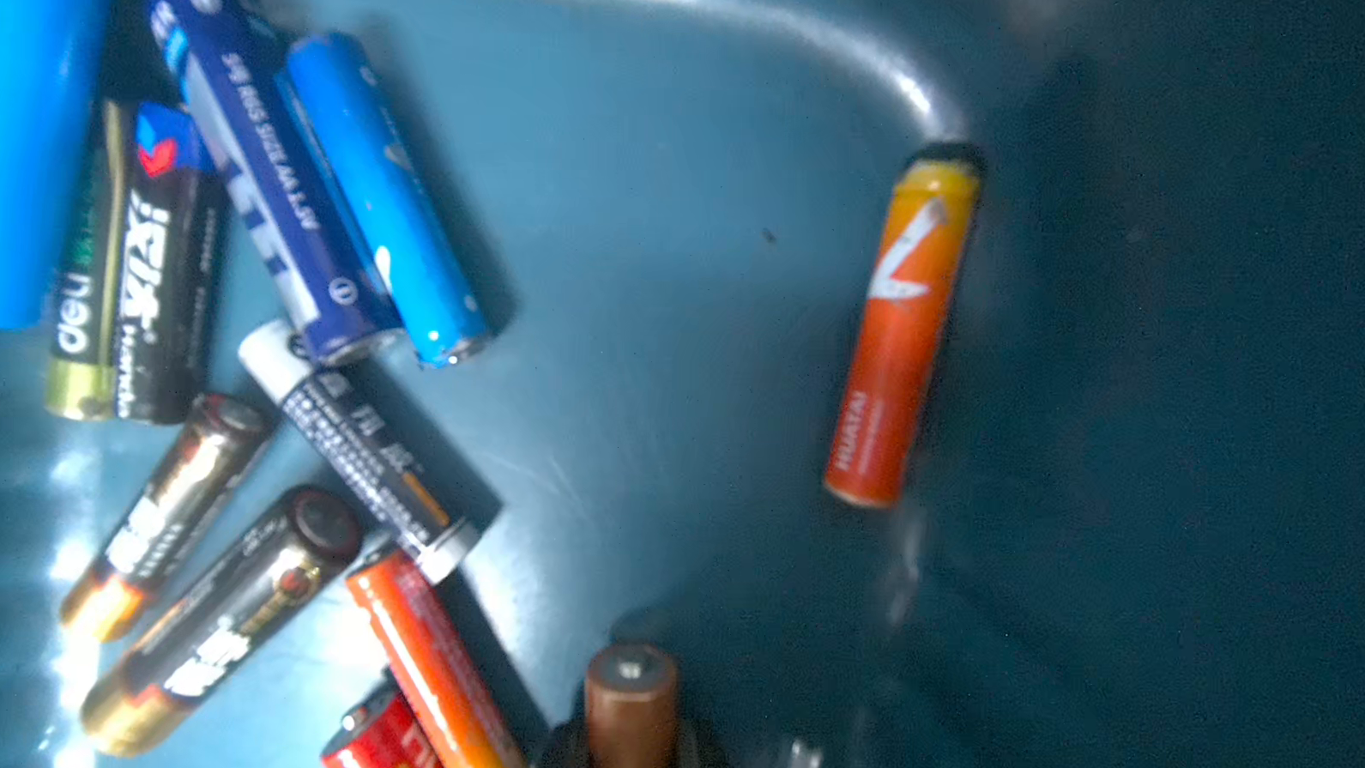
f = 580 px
Prompt: Please work out how wide the black-and-copper battery at pixel column 300, row 542 is. Answer in centimetres. Format: JSON
Response: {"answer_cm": 1.3}

Prompt: What's the end-to-end length of the black-and-copper battery at pixel column 300, row 542, in centimetres? Format: JSON
Response: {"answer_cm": 5.2}

Prompt: Calculate the distance from the red battery at pixel column 380, row 761 to the Duracell battery at pixel column 631, row 682. Answer in centimetres. Format: JSON
Response: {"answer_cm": 4.0}

Prompt: From where this photo was taken, how far away is the Duracell battery at pixel column 631, row 682, in centimetres? Format: JSON
Response: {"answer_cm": 8.2}

